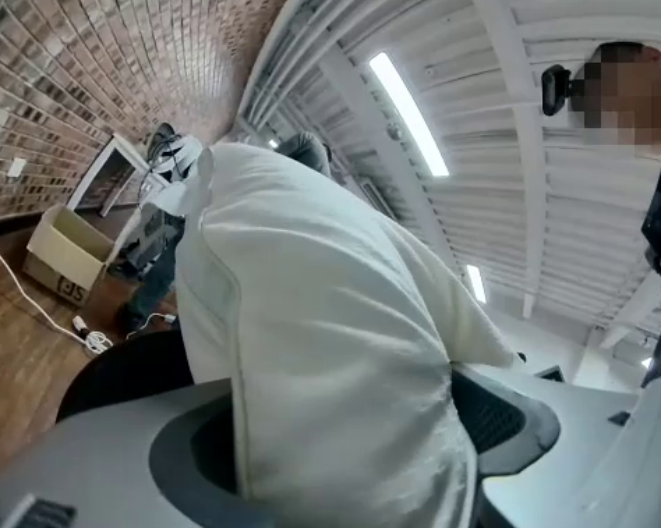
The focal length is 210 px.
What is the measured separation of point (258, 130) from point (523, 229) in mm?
4940

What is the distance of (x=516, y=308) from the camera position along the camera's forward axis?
3243mm

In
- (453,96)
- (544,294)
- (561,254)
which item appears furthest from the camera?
(544,294)

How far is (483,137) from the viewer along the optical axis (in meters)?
1.572

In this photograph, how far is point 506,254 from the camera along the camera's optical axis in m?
2.646

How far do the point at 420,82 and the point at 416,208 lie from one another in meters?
1.791

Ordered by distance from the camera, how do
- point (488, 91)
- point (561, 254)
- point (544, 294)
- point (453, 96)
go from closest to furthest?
point (488, 91) → point (453, 96) → point (561, 254) → point (544, 294)

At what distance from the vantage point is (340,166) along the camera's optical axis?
343.0cm

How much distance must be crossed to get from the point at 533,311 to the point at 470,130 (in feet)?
12.365

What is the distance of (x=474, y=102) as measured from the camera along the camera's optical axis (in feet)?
4.424

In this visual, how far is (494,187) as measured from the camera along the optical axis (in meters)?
1.944

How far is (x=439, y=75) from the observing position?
1.371 metres

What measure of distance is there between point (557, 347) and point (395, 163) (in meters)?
4.385

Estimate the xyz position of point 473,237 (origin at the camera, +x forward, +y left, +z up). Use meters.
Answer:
(2.968, -2.354, 0.448)

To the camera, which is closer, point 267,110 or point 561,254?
point 561,254

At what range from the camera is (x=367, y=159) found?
124.46 inches

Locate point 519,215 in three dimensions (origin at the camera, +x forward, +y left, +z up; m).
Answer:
(1.936, -2.317, 0.622)

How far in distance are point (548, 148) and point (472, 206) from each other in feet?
4.542

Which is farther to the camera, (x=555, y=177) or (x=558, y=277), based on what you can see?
(x=558, y=277)

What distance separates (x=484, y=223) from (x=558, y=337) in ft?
9.323

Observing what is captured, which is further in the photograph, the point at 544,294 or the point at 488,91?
the point at 544,294

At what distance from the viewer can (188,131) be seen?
2.316 metres

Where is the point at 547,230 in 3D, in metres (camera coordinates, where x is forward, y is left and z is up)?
(1.743, -2.630, 0.420)
